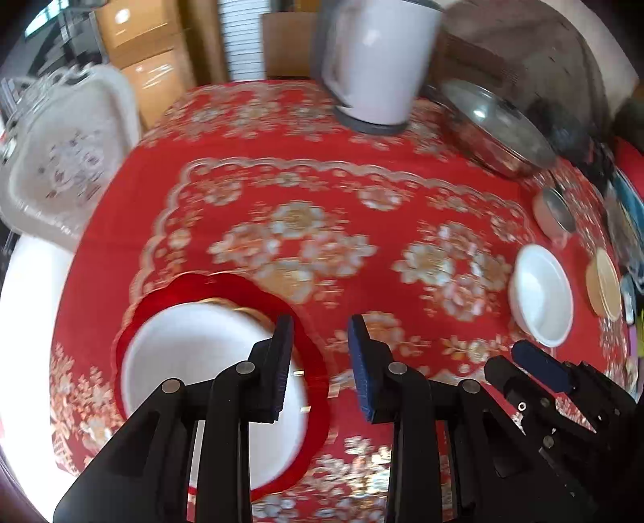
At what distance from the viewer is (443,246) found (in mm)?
275

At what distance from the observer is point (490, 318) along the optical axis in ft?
0.781

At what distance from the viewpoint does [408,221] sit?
287mm

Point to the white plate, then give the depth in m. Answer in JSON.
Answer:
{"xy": [193, 354], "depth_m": 0.174}

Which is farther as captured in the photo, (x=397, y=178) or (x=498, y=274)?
(x=397, y=178)

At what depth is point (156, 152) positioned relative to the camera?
1.102 feet

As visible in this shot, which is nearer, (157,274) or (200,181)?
(157,274)

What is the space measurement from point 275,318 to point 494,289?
0.861 ft

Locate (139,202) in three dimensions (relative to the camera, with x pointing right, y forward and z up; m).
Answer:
(-0.266, 0.289, 0.090)

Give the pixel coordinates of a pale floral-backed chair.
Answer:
(60, 161)

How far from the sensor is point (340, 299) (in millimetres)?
243

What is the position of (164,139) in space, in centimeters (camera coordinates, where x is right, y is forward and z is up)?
(-28.5, 35.2, 22.8)

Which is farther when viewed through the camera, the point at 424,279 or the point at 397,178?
the point at 397,178

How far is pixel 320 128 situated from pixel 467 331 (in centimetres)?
35.7

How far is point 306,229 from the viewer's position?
0.903ft

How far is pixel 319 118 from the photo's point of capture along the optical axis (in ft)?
1.222

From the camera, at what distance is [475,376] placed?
210 mm

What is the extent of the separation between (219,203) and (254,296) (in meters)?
0.152

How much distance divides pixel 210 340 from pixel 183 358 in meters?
0.034
